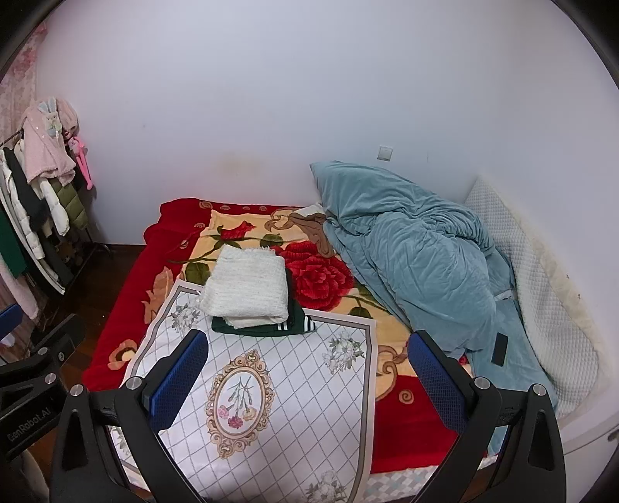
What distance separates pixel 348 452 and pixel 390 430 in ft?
0.623

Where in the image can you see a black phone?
[499, 349]

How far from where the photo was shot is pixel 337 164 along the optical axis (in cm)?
124.7

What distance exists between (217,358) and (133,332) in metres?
0.448

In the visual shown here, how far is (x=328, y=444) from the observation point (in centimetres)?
64.4

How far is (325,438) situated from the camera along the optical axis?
2.171ft

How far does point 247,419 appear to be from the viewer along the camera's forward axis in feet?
2.231

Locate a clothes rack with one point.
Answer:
(34, 209)

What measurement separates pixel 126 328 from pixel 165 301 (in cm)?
25.0

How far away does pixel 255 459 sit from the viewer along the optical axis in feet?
1.874

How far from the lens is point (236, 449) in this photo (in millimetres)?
589

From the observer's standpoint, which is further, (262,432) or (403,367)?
(403,367)

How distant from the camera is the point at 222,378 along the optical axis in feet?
2.534

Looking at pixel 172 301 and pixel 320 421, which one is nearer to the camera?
pixel 320 421

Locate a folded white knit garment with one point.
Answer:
(247, 287)

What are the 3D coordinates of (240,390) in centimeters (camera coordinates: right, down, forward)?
(-24.5, 47.4, 75.5)

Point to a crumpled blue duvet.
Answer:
(417,262)

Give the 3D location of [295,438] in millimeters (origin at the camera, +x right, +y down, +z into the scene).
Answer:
(-40, 614, 650)

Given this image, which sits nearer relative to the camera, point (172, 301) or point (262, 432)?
point (262, 432)

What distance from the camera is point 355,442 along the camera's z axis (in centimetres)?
65.2

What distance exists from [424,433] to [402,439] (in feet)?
0.336

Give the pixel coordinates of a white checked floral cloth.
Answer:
(293, 387)

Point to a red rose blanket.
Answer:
(322, 271)
